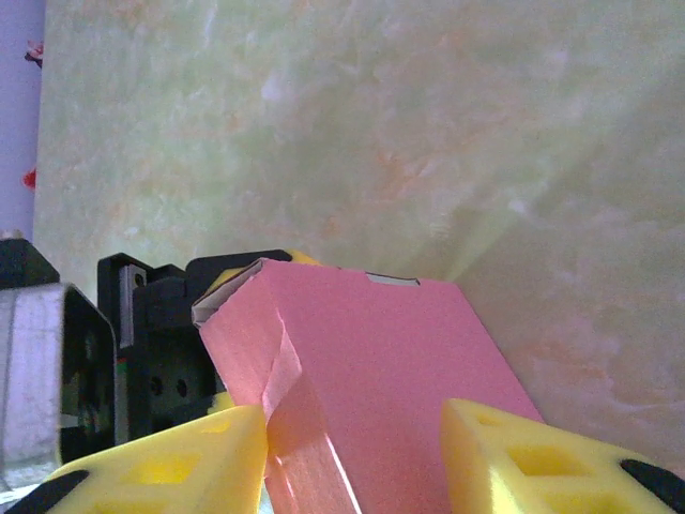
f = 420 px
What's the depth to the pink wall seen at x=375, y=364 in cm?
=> 10.9 cm
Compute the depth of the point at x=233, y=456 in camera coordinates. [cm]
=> 7.0 cm
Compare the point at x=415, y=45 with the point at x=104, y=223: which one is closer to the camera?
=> the point at x=415, y=45
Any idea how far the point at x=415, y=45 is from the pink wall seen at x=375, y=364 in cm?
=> 17.4 cm
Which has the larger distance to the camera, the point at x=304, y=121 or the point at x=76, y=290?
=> the point at x=304, y=121
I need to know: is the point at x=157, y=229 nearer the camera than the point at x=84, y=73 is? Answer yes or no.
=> yes
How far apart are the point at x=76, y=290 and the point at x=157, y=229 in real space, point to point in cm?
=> 28.2 cm
